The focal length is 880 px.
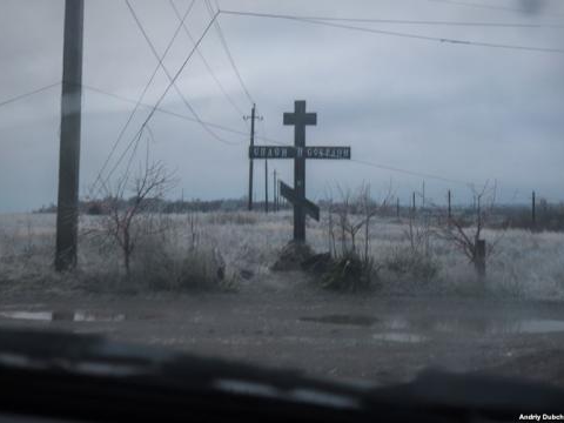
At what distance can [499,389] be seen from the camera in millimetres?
3658

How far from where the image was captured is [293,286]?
1611 centimetres

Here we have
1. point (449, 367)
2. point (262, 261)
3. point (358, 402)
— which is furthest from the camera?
point (262, 261)

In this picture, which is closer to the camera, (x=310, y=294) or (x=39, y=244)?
(x=310, y=294)

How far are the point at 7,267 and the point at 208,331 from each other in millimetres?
7130

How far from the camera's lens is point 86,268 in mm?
16640

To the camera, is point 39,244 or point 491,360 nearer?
point 491,360

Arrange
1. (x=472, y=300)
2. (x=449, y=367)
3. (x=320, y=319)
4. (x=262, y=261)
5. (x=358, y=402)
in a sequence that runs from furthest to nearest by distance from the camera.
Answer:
(x=262, y=261) > (x=472, y=300) > (x=320, y=319) > (x=449, y=367) > (x=358, y=402)

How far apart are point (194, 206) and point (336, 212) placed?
121ft

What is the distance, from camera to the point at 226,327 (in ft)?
38.2

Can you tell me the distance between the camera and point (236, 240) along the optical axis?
2260cm

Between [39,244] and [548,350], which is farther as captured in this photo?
[39,244]

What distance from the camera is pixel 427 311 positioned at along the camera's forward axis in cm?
1367

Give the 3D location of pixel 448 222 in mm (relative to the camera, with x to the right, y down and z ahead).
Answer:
(3488, 234, 18384)

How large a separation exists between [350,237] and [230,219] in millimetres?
22392

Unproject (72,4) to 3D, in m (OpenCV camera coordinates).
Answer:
(-4.04, -4.00, 17.00)

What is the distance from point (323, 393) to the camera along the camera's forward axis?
3.16m

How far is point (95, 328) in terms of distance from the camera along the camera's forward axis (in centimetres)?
1151

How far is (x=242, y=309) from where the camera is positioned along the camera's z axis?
1359 cm

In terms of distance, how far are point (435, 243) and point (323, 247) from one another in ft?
9.58

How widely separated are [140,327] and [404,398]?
8.84 meters

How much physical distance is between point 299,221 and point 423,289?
13.7 feet

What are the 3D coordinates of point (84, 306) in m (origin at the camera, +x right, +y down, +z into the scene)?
(-3.15, 1.51, 14.04)
